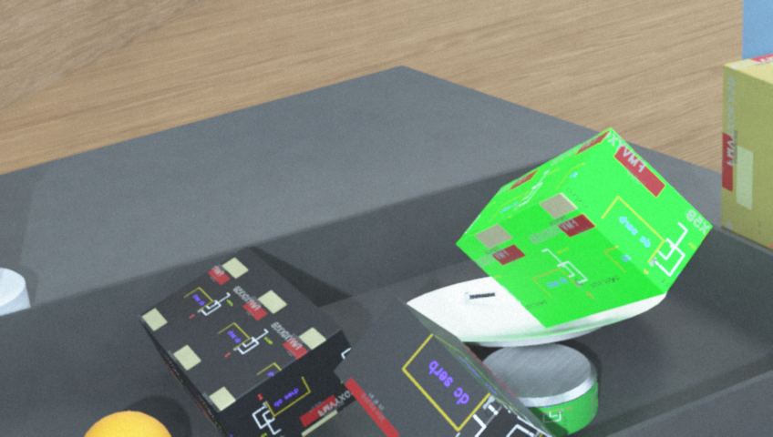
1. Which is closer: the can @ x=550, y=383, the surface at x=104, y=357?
can @ x=550, y=383
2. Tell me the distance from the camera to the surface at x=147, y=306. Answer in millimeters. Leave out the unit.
1012
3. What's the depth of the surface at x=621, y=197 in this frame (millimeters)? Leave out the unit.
799
